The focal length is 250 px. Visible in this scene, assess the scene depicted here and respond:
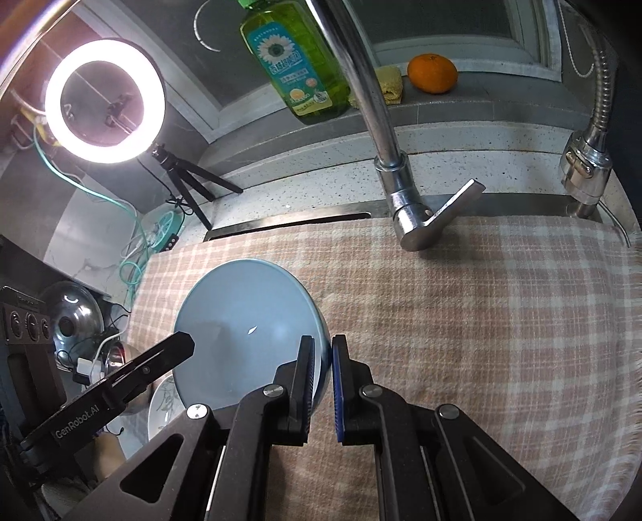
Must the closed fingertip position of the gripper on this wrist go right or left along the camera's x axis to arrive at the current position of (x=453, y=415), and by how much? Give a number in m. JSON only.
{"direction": "right", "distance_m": 0.040}

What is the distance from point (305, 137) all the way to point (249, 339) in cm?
34.1

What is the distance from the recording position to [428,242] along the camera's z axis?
22.4 cm

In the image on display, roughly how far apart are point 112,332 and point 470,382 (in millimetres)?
874

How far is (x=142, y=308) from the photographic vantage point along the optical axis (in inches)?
17.58

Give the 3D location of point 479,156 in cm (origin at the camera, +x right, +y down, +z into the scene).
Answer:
(23.5, -18.1, 28.1)

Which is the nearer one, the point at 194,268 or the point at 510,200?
the point at 510,200

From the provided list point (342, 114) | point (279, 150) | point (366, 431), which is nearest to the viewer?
point (366, 431)

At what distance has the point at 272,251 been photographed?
0.33 meters

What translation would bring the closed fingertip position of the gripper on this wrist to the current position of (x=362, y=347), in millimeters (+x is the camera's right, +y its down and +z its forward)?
(37, 30, 98)

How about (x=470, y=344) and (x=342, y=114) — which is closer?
(x=470, y=344)

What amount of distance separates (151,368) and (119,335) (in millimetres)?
588

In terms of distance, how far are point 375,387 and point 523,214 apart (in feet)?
0.93

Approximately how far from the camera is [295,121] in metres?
0.36

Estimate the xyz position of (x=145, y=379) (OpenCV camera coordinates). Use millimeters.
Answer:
(-105, 60, 110)

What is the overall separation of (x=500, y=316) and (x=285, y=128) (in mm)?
415

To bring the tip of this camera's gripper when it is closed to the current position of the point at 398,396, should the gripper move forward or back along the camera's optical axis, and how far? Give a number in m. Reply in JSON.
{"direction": "back", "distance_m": 0.054}

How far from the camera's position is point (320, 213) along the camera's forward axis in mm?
364

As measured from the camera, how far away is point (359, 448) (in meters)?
0.19

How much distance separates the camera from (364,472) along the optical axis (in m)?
0.18

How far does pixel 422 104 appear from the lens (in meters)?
0.26

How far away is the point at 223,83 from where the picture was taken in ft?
1.20

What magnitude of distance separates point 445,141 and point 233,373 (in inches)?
15.47

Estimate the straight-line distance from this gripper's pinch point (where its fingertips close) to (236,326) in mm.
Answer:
63

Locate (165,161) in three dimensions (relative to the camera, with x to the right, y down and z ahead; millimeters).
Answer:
(-286, -213, 348)

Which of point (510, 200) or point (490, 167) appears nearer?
point (510, 200)

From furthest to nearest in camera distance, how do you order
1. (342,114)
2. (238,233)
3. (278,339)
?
(238,233) > (342,114) > (278,339)
